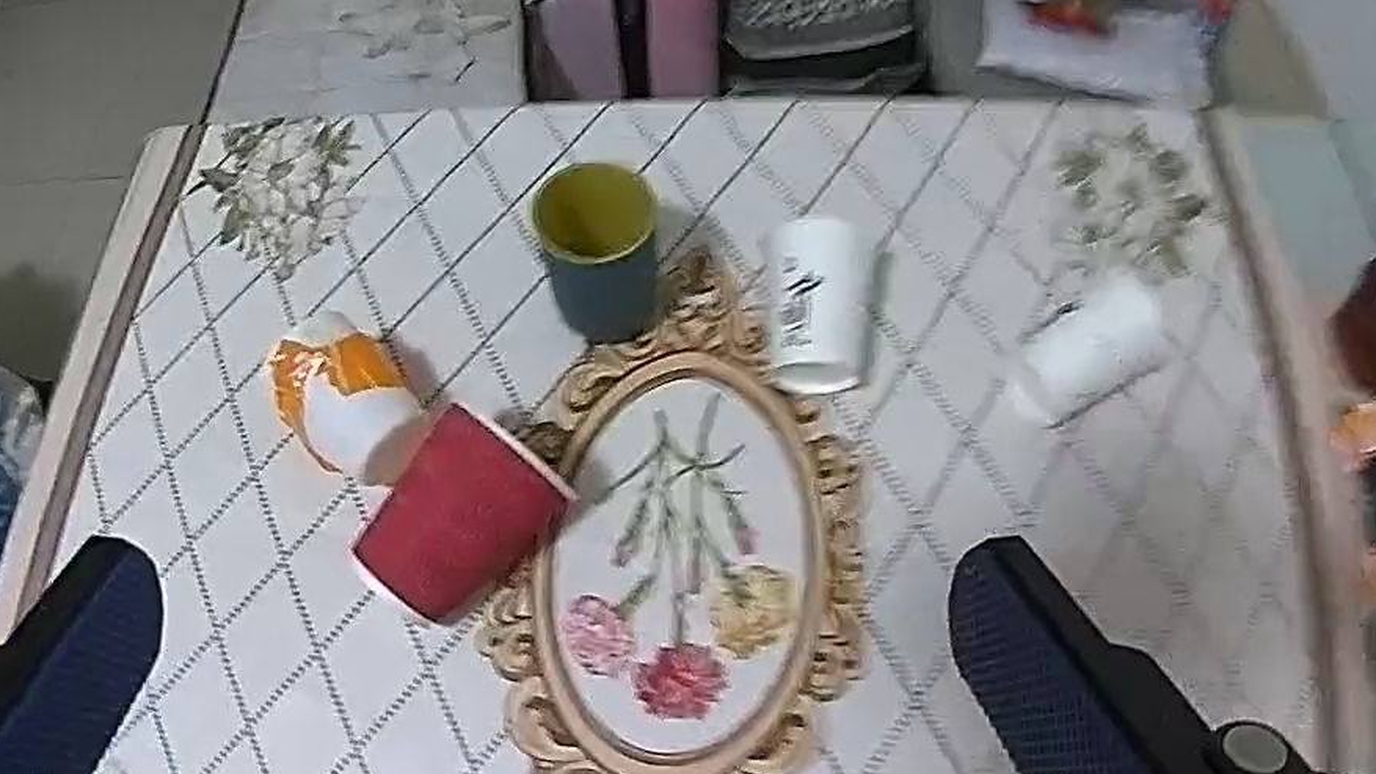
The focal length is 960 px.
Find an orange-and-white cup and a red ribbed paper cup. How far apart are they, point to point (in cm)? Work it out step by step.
Orange-and-white cup: pixel (349, 404), depth ≈ 54.2 cm
Red ribbed paper cup: pixel (469, 511), depth ≈ 49.4 cm
Offset across the image ≈ 8.8 cm
Depth offset = 54.2 - 49.4 = 4.8 cm
Distance = √(offset across the image² + depth offset²) = √(8.8² + 4.8²) = 10.0 cm
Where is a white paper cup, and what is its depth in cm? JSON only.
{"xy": [1106, 339], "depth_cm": 50.2}
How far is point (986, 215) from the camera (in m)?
0.635
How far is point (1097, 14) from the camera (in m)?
1.082
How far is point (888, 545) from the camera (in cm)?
52.0
